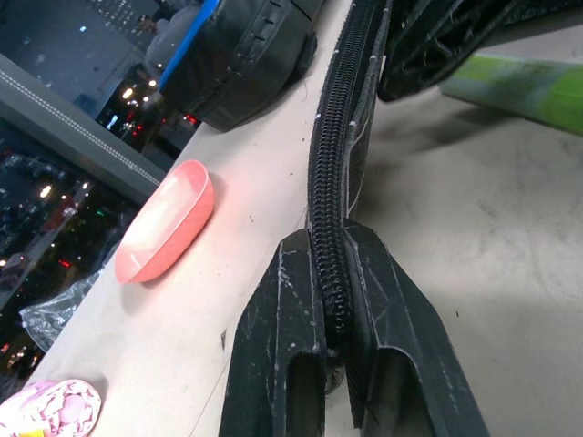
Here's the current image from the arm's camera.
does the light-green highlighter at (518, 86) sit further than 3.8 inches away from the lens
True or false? True
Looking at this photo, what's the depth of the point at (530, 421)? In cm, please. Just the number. 11.1
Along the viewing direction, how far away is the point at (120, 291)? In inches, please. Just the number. 18.3
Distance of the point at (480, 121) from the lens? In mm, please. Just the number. 193
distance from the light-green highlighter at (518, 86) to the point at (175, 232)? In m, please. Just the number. 0.289
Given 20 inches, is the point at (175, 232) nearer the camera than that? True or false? True
